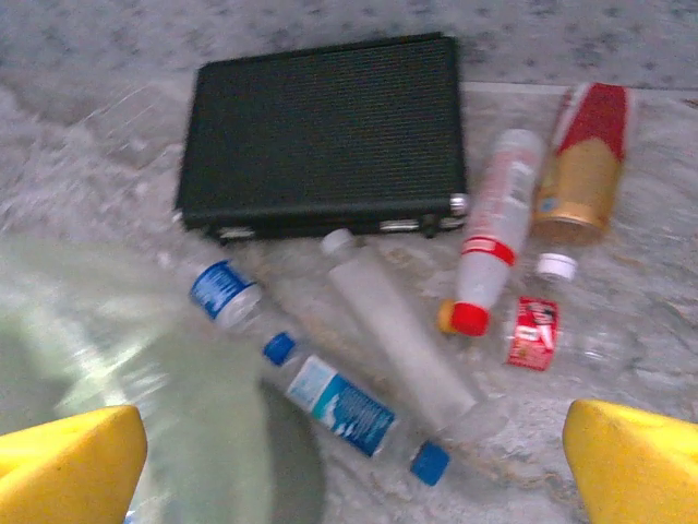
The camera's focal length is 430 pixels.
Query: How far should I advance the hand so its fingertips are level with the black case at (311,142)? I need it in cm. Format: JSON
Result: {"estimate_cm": 37.1}
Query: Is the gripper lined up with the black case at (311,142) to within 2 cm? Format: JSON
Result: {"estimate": false}
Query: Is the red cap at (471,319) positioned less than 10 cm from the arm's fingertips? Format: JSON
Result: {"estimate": false}
